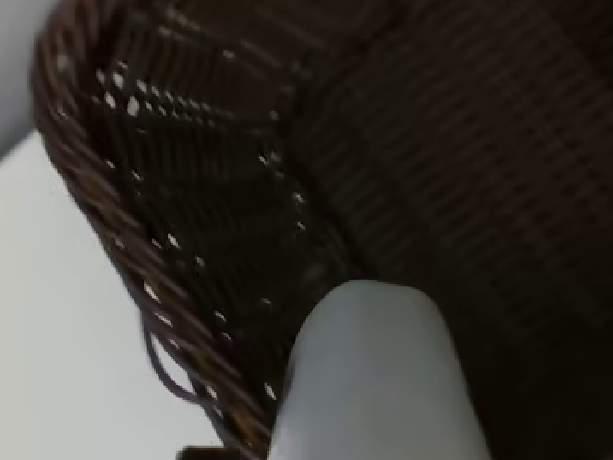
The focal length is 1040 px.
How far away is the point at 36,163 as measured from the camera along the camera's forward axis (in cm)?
40.6

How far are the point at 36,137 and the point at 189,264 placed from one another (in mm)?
142

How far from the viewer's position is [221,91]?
0.33 meters

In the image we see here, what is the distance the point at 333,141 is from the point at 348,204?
2.2cm

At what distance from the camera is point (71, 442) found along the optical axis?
0.41 m

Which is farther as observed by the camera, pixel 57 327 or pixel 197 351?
pixel 57 327

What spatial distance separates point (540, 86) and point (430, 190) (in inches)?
1.94

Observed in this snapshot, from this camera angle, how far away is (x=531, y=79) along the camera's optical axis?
1.092 ft

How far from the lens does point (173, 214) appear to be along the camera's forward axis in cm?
30.1

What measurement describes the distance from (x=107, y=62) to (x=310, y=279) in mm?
95

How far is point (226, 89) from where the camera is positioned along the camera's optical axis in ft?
1.10

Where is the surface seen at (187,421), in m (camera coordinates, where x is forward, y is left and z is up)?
(0.388, 0.044, -0.071)

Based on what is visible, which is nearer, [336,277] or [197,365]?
[197,365]

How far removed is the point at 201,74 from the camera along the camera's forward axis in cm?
32.3

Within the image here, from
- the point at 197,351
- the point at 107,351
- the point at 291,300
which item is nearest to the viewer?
the point at 197,351

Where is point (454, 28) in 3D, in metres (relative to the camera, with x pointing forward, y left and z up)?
(0.339, -0.049, 0.066)

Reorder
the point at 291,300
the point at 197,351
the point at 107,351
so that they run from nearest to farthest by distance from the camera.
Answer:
the point at 197,351 → the point at 291,300 → the point at 107,351

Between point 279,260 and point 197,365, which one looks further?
point 279,260

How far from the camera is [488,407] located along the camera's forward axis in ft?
1.11

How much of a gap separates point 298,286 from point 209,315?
48 millimetres

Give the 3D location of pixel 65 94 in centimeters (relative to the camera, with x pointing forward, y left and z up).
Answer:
(29.0, 6.6, 3.7)

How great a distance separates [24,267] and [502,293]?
0.19m

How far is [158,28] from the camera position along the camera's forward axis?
0.986 ft
